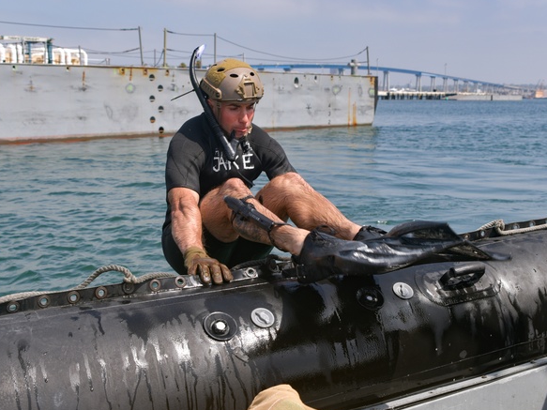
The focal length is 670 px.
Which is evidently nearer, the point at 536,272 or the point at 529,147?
the point at 536,272

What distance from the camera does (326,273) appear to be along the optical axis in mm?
2543

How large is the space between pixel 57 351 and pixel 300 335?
85cm

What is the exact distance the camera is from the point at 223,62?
3.58m

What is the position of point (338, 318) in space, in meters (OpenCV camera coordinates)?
(0.25, 0.43, 2.56)

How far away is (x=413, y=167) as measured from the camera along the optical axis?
1627 centimetres

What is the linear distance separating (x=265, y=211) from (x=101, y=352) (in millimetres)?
1175

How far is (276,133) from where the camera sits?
26.2 metres

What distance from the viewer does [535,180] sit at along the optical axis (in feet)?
45.2

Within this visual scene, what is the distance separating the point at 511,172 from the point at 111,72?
13.2m

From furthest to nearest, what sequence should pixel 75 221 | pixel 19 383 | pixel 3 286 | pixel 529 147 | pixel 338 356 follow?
1. pixel 529 147
2. pixel 75 221
3. pixel 3 286
4. pixel 338 356
5. pixel 19 383

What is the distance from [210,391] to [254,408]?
942mm

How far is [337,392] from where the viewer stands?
2490 millimetres

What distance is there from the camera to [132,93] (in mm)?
22474

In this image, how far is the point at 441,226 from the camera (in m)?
2.51

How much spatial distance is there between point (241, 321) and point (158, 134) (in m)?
21.4

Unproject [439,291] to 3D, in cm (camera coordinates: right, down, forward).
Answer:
(70, 36, 280)

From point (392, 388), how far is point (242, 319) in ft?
2.21

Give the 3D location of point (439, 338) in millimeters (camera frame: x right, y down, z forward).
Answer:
(673, 539, 2704)

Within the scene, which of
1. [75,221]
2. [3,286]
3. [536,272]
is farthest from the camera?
[75,221]

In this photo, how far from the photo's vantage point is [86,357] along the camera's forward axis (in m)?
2.18

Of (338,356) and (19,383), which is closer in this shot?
(19,383)

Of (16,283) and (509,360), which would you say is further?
(16,283)
